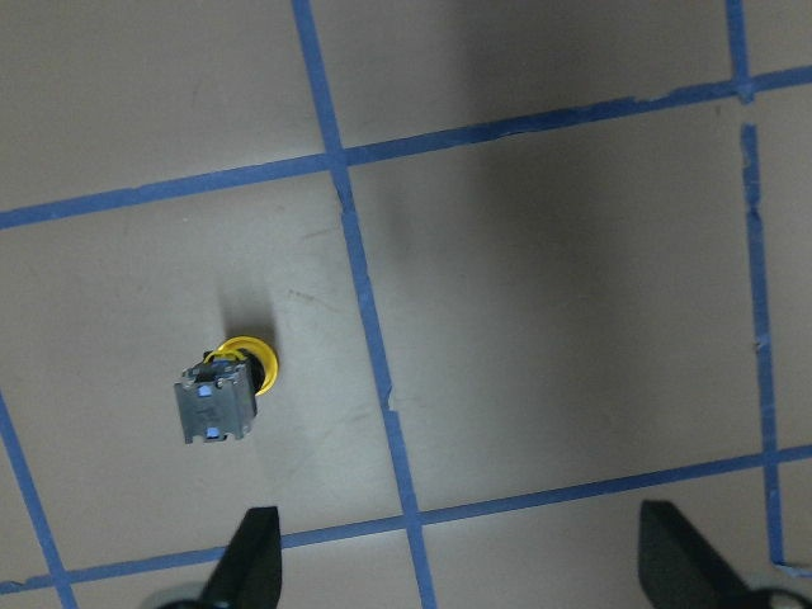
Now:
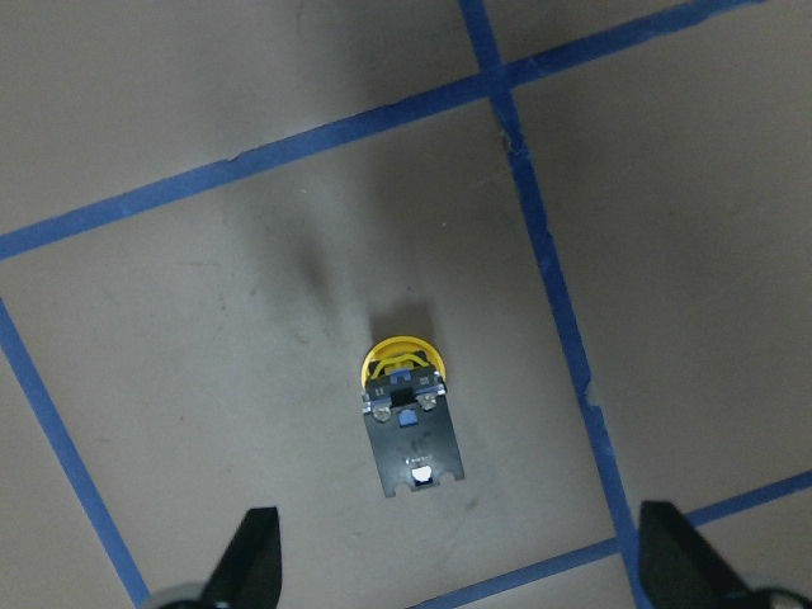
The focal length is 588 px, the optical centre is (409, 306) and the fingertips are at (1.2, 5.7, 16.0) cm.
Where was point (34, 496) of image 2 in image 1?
out of view
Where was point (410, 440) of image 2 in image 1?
[205, 406]
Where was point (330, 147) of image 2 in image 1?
[208, 190]
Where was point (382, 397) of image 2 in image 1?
[194, 375]
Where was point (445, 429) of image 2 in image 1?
[231, 403]
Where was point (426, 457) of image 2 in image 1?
[216, 420]
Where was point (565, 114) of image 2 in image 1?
[386, 191]
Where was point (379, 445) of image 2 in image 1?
[184, 407]
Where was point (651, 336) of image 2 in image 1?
[441, 364]
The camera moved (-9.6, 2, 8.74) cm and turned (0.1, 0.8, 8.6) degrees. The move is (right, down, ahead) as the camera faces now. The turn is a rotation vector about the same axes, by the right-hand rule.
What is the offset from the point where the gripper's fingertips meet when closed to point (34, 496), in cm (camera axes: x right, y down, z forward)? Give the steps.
In image 1: out of view, so can't triangulate
Depth by eye: about 27.6 cm
Right of the camera = (x - centre x) * depth / focal length = (34 - 409) * 27.6 / 588 = -17.6 cm
Down from the camera = (y - centre y) * depth / focal length = (496 - 306) * 27.6 / 588 = 8.9 cm
Offset = (right, down, depth) - fingertips = (-17.6, 8.9, 27.6) - (1.2, 5.7, 16.0) = (-18.8, 3.2, 11.6) cm
Is that point where the fingertips would close? no
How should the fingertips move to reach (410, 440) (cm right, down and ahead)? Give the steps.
In image 1: (205, 406)
Lens distortion: small
With the camera's turn undone = (205, 406) rotated by (-0.1, -0.8, -8.6) degrees = (213, 438)
Parallax in x = 213 - 410 = -197 px
Pixels from centre = 213 - 409 = -196 px
Depth = (focal length * move right - pixels from centre * move ahead) / parallax = (588 * (-9.6) - (-196) * 8.74) / (-197) = (-5644.8 - (-1713.04)) / (-197) = -3931.76 / (-197) = 20.0 cm
Right of the camera = (x - centre x) * depth / focal length = (410 - 409) * 20.0 / 588 = 0.0 cm
Down from the camera = (y - centre y) * depth / focal length = (440 - 306) * 20.0 / 588 = 4.6 cm
Offset = (right, down, depth) - fingertips = (0.0, 4.6, 20.0) - (1.2, 5.7, 16.0) = (-1.2, -1.1, 4.0) cm
Is that point where the fingertips would close? no
